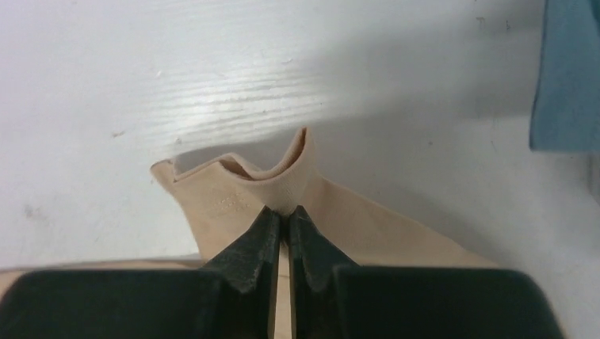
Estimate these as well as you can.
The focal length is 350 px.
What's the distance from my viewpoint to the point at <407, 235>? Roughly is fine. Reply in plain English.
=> Roughly 0.23 m from the viewpoint.
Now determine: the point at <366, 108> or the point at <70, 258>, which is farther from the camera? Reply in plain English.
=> It's the point at <70, 258>.
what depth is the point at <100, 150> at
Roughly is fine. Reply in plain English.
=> It's 0.24 m away.
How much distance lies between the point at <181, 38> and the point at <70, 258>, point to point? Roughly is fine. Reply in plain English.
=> Around 0.19 m, point to point.
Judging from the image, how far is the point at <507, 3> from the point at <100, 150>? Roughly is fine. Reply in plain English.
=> 0.28 m or so.
